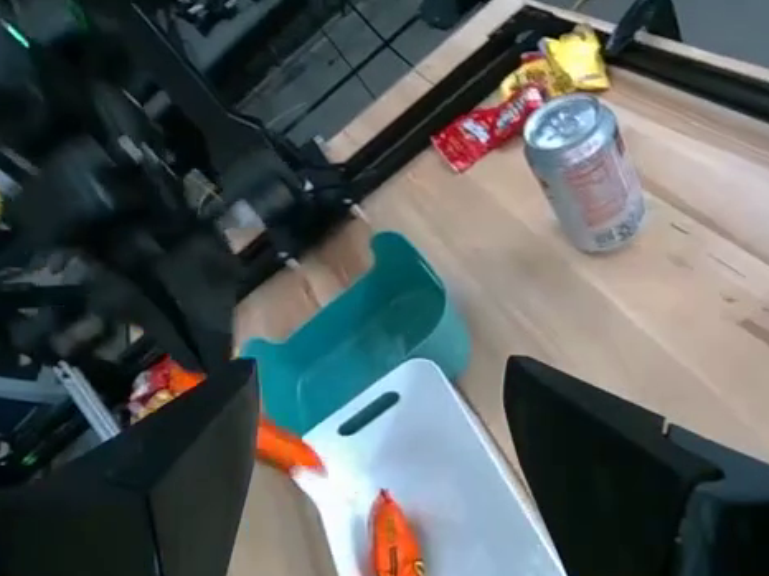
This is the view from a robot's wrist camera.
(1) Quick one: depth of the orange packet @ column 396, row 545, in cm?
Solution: I'd estimate 37.4cm.
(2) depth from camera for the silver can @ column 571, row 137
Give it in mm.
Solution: Close to 369mm.
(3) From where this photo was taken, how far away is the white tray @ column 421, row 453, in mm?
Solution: The white tray @ column 421, row 453 sits about 433mm away.
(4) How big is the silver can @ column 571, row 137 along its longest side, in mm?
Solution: About 126mm, I think.
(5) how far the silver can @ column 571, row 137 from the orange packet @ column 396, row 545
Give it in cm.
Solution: About 30.9cm.
